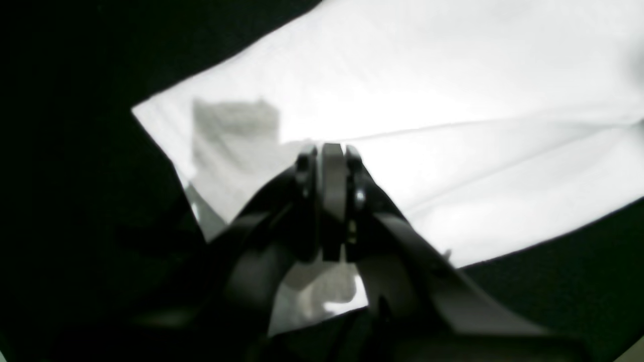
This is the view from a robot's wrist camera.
**Question:** dist the point at (232,41) to the cloth @ (453,100) in centimetres? Number only.
**Answer:** 13.6

**Question:** Work out how far the cloth @ (453,100) is from the camera's viewpoint. Report lengths in centimetres. Number only.
**Answer:** 16.3

**Question:** The point at (591,322) is how far from the camera in centimetres? Number only.
**Answer:** 17.0

**Question:** how far is it the point at (533,311) to the point at (613,136)
Report lengths in centimetres. Number only.
**Answer:** 11.8

**Question:** Depth to the point at (533,311), please. Report lengths in centimetres. Number only.
**Answer:** 17.0

